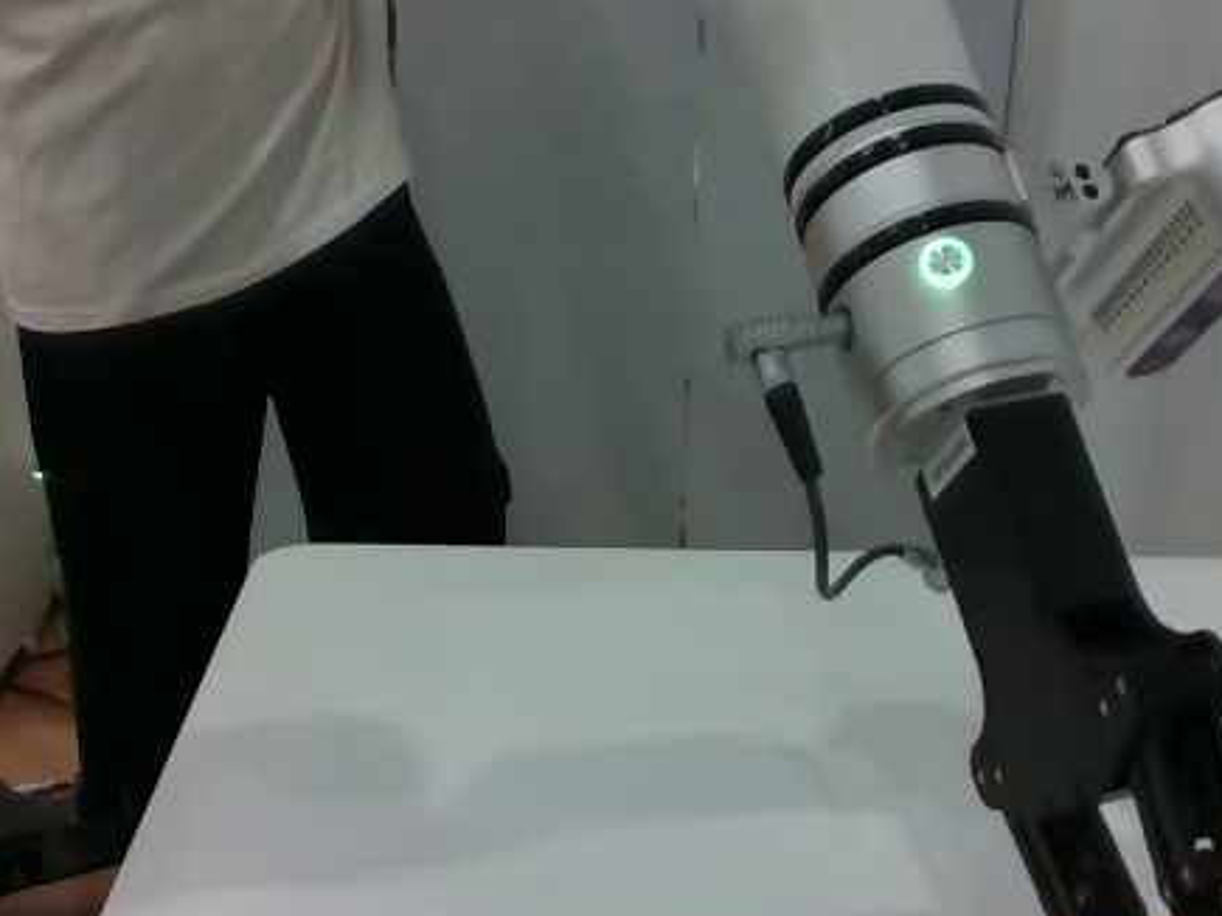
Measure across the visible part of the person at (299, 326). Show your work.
True size ≈ 32.4 cm
Opposite edges: (24, 378), (452, 298)
Size in pixels = √((452 - 24)² + (378 - 298)²) = 435 px
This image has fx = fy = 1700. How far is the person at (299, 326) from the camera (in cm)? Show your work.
Depth = focal length × true size / size in pixels = 1700 × 32.4 / 435 = 126.6 cm
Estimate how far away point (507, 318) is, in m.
1.942
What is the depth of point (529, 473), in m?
2.018
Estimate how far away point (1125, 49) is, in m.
1.560
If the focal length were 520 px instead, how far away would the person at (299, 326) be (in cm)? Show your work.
Depth = focal length × true size / size in pixels = 520 × 32.4 / 435 = 38.7 cm
